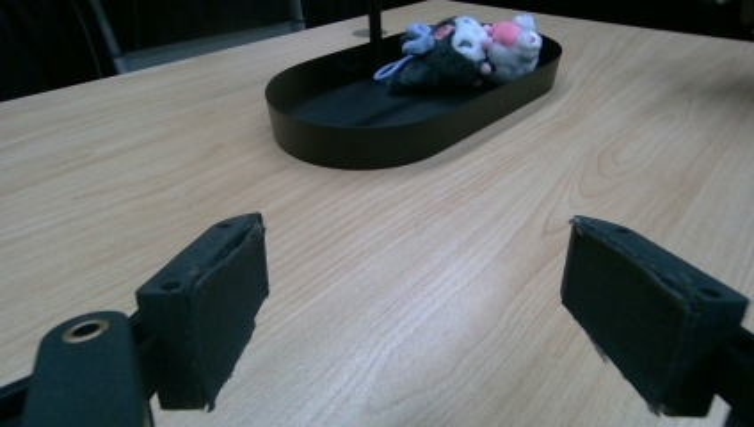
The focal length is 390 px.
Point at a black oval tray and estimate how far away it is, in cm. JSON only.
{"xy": [328, 112], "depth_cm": 32.5}
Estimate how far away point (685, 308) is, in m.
0.061
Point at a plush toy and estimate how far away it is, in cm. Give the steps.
Location: (514, 41)
Edge pixels: (487, 56), (542, 39)
Span in pixels = √((542 − 487)² + (56 − 39)²) = 58 px
Actual span ≈ 4.7 cm
Distance from the camera = focal length × actual span ÷ span in pixels = 390 × 4.7 ÷ 58 = 31.6 cm
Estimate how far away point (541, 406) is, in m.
0.134
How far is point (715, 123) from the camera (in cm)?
29.6
